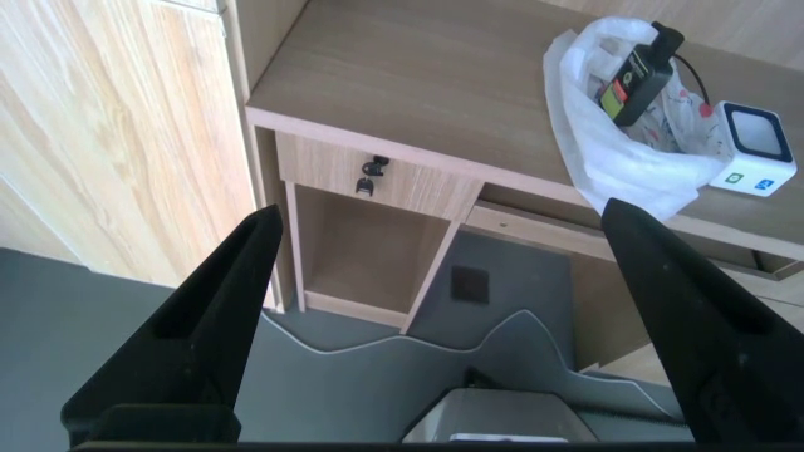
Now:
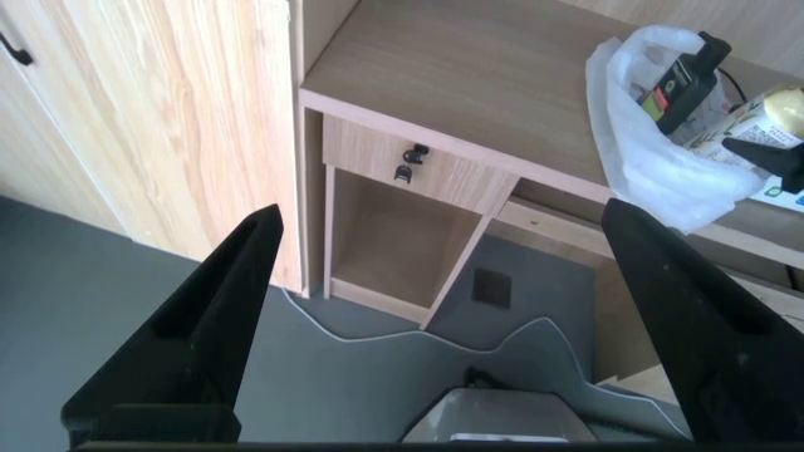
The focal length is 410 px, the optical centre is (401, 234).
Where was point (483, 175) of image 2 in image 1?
[446, 182]
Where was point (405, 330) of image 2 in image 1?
[385, 337]
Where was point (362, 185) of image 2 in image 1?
[326, 198]
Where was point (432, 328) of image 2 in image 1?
[413, 332]
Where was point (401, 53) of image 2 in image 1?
[352, 60]
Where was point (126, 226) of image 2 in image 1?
[80, 256]
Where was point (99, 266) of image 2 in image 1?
[56, 300]
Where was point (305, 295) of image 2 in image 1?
[280, 310]
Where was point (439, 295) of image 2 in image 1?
[416, 299]
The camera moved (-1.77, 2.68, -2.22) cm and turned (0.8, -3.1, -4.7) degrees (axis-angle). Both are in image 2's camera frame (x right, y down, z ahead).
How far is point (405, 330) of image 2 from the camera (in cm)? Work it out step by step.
Match in image 1: (385, 337)
Lens distortion: small
With the camera's turn undone = (385, 337) rotated by (-0.8, 3.1, 4.7) degrees = (399, 342)
Shift in y = 342 - 330 = 12 px
Pixels from centre = 342 - 234 = 108 px
Depth = (focal length * move down - pixels from centre * move ahead) / shift = (410 * 2.68 - 108 * (-2.22)) / 12 = (1098.8 - (-239.76)) / 12 = 1338.56 / 12 = 111.5 cm
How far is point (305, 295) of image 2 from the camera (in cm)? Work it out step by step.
Match in image 1: (280, 310)
Lens distortion: small
With the camera's turn undone = (280, 310) rotated by (-0.8, 3.1, 4.7) degrees = (298, 306)
Shift in y = 306 - 295 = 11 px
Pixels from centre = 306 - 234 = 72 px
Depth = (focal length * move down - pixels from centre * move ahead) / shift = (410 * 2.68 - 72 * (-2.22)) / 11 = (1098.8 - (-159.84)) / 11 = 1258.64 / 11 = 114.4 cm
